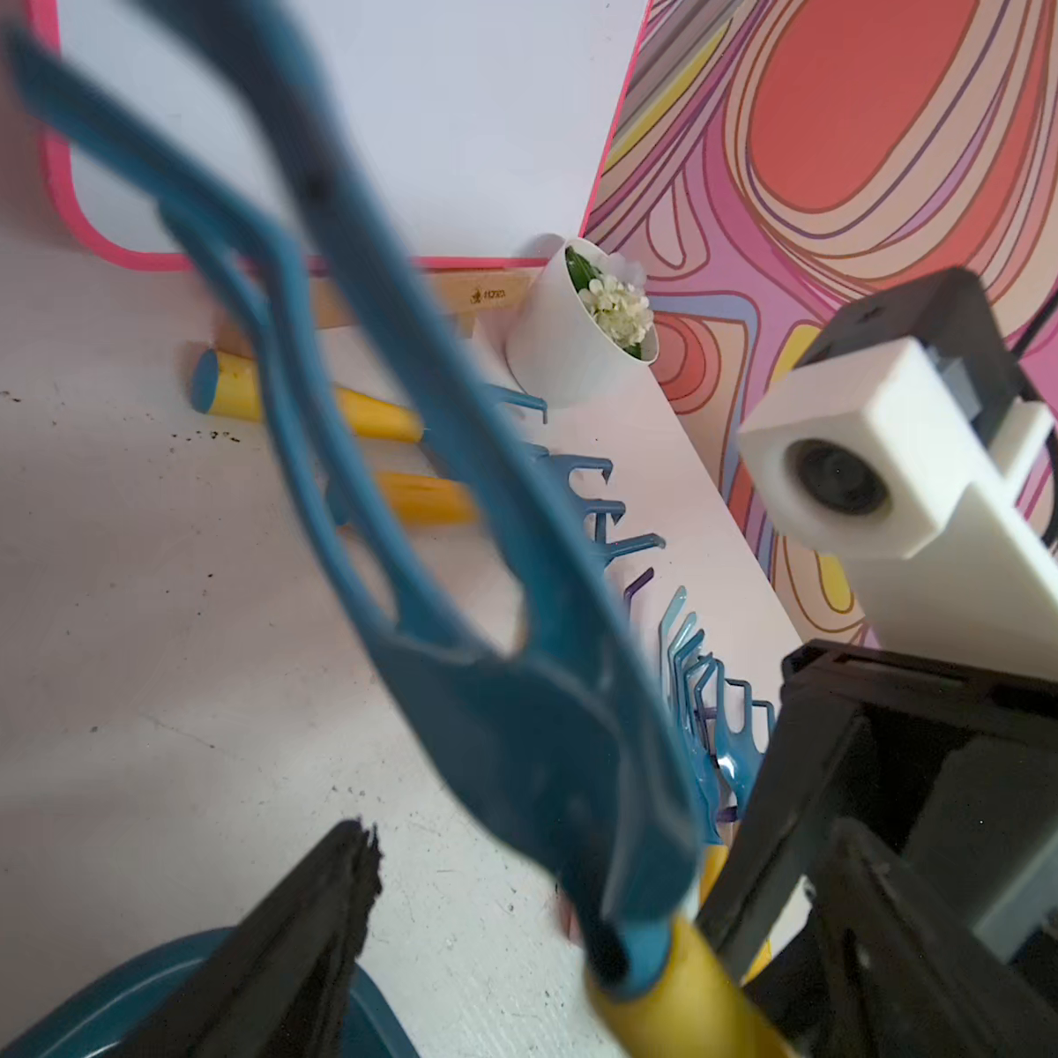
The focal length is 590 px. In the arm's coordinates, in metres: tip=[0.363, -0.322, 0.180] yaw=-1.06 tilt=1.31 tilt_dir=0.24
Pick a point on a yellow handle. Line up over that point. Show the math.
Yellow handle: at (692, 1019)
Going straight down, the gripper lands at: (222, 965)
Offset right in the picture ≈ 0.012 m
Offset up in the picture ≈ -0.019 m
Picture right, in the arm's axes = (cos(yaw), sin(yaw)) = (cos(-1.06), sin(-1.06)) = (0.489, -0.872)
Picture up, in the arm's axes = (-sin(yaw), cos(yaw)) = (0.872, 0.489)
Move = offset right × picture right + offset up × picture up = 0.012 × (0.489, -0.872) + (-0.019) × (0.872, 0.489) = (-0.011, -0.020) m
Goal = tip + move = (0.363, -0.322) + (-0.011, -0.020) = (0.352, -0.342) m
Distance to move = √((-0.011)² + (-0.020)²) = 0.023 m
Lined up already (within 0.02 m)? 0.023 ≥ 0.02, so no
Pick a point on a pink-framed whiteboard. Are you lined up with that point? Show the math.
Pink-framed whiteboard: at (480, 90)
Going straight down, the gripper lands at: (222, 965)
Offset right in the picture ≈ -0.053 m (measured parallel to the ground, though from here the point appears right of the landing spot)
Offset up in the picture ≈ 0.312 m
Picture right, in the arm's axes = (cos(yaw), sin(yaw)) = (cos(-1.06), sin(-1.06)) = (0.489, -0.872)
Picture up, in the arm's axes = (-sin(yaw), cos(yaw)) = (0.872, 0.489)
Move = offset right × picture right + offset up × picture up = -0.053 × (0.489, -0.872) + 0.312 × (0.872, 0.489) = (0.246, 0.199) m
Goal = tip + move = (0.363, -0.322) + (0.246, 0.199) = (0.609, -0.123) m
Distance to move = √(0.246² + 0.199²) = 0.316 m
Lined up (within 0.02 m)? 0.316 ≥ 0.02, so no
